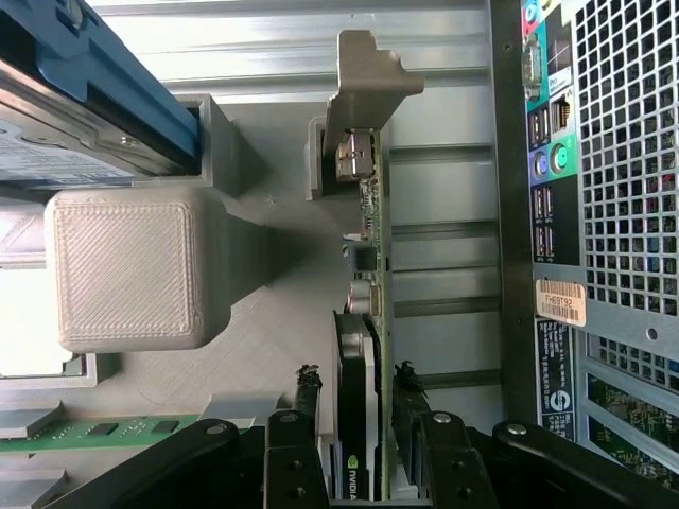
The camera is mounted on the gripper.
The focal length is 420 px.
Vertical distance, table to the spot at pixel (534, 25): 3.2 cm.
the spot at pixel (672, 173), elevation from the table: 9.9 cm.
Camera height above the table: 21.5 cm.
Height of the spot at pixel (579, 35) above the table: 6.1 cm.
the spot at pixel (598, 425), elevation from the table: 3.3 cm.
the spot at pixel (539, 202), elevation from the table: 2.7 cm.
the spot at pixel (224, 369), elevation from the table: 0.0 cm.
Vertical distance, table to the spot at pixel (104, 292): 14.2 cm.
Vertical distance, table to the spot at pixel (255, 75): 0.0 cm.
